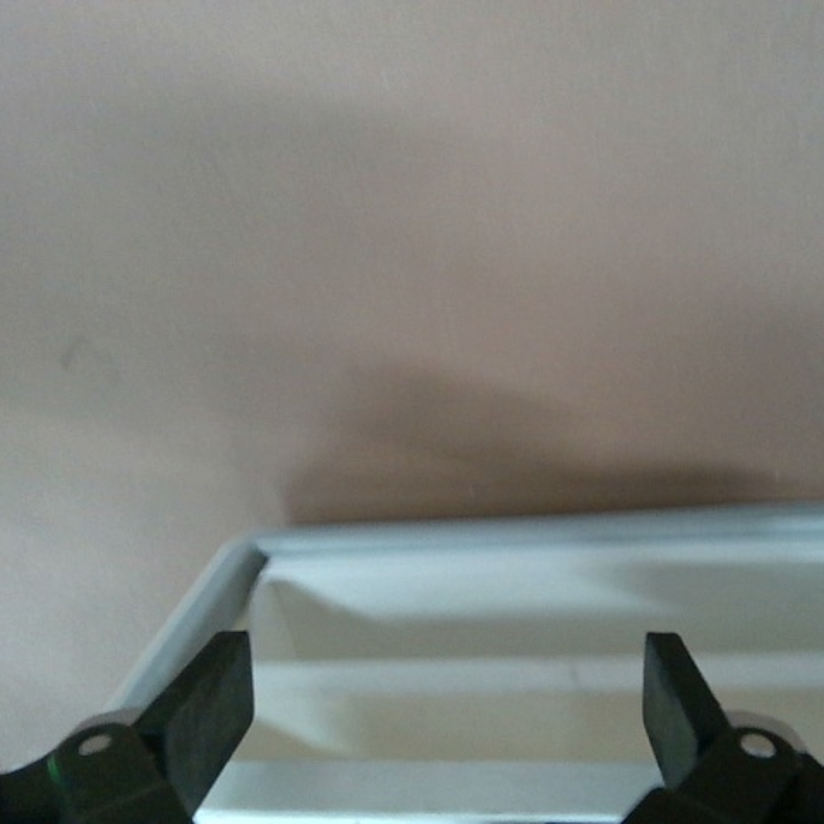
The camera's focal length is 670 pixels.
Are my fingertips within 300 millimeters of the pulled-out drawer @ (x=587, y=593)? Yes
